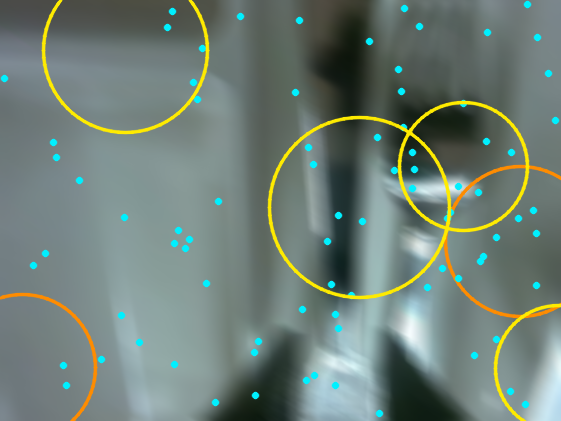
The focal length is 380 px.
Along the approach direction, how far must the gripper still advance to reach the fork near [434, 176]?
Approx. 0.041 m

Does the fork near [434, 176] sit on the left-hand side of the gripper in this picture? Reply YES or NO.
NO

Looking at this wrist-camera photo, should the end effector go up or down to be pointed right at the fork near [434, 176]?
Up

